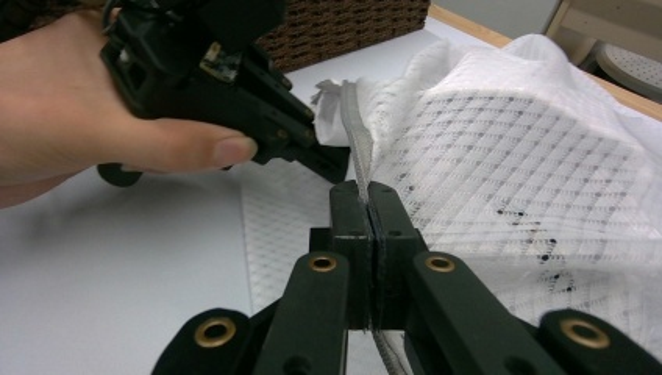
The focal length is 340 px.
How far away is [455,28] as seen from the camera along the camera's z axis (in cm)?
40.9

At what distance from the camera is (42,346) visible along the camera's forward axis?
0.506 feet

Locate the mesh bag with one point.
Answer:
[500, 141]

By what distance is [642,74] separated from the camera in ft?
4.42

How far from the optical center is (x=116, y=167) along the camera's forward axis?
0.18 m

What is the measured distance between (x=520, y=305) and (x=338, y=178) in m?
0.11

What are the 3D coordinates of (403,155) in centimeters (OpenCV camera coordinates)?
(3.8, -1.6, 17.5)

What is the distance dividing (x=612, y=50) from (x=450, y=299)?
1.93 m

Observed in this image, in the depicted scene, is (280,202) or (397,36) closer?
(280,202)

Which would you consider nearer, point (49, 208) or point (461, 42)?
point (49, 208)

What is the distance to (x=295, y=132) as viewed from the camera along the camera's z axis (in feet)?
0.56

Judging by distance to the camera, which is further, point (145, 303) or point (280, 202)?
point (280, 202)

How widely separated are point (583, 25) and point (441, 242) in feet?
4.50

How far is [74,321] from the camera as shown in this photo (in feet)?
0.53

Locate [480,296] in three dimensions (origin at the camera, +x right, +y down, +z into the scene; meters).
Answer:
(0.026, 0.019, 0.059)

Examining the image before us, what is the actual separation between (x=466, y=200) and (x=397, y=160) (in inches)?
1.57

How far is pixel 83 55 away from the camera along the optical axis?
0.455 ft

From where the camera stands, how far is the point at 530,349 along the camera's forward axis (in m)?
0.05
